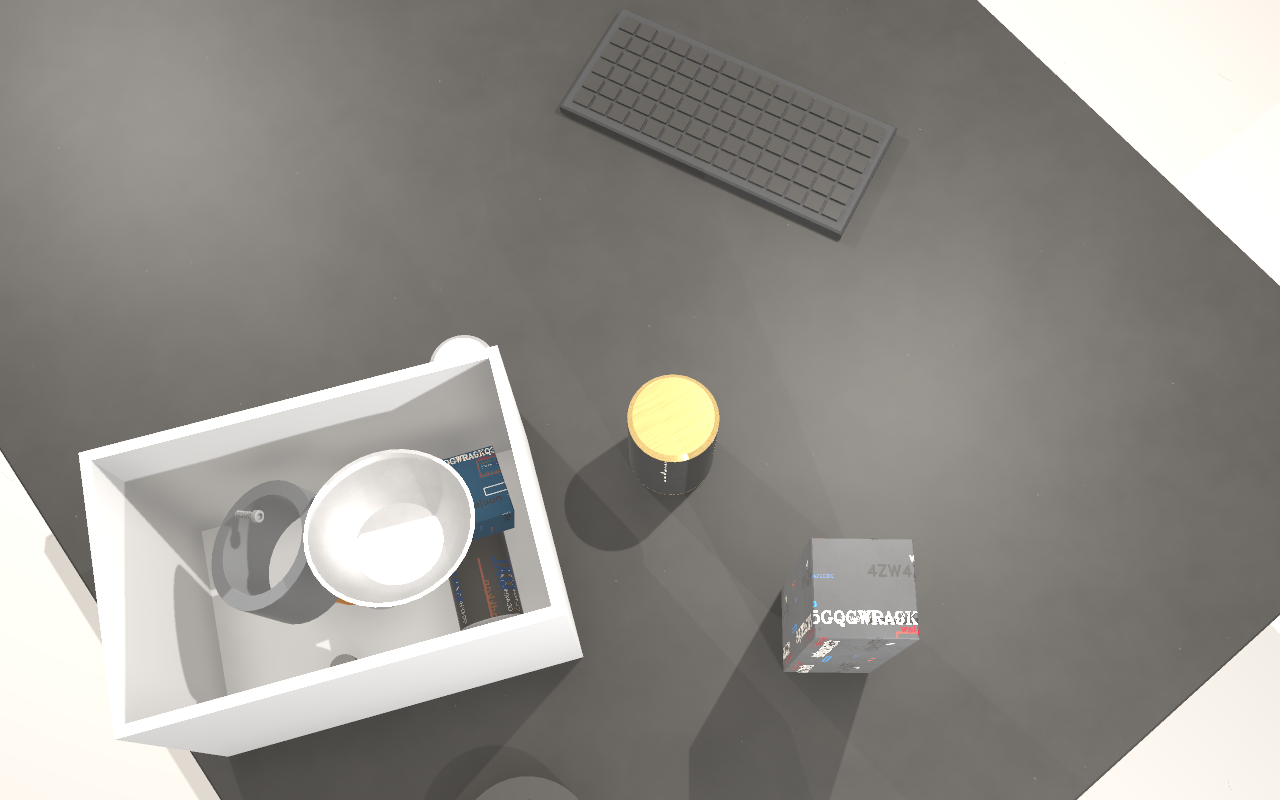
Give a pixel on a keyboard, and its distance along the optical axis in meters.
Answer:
[730,122], 1.152 meters

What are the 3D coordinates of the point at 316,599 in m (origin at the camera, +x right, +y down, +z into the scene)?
(-0.235, 0.145, 0.870)

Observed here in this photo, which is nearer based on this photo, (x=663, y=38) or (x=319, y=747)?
(x=319, y=747)

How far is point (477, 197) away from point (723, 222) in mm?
237

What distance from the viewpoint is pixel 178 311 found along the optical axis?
3.638 ft

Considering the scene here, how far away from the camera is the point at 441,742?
979mm

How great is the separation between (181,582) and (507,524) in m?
0.262

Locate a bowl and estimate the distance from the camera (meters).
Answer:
(389,528), 0.878 meters

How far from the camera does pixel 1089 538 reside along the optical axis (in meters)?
1.031

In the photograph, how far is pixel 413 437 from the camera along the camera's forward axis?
963mm

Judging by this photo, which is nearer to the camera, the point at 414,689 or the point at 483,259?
the point at 414,689

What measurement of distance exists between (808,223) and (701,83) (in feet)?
0.586

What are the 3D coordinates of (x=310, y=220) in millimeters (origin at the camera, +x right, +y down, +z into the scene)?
(-314, -171, 1139)

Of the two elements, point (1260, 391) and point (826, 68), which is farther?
point (826, 68)

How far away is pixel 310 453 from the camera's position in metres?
0.934

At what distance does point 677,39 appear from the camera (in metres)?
1.184

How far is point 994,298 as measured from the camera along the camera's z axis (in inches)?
43.58

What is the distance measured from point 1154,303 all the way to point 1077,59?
98.0cm

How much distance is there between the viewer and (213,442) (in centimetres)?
86.1
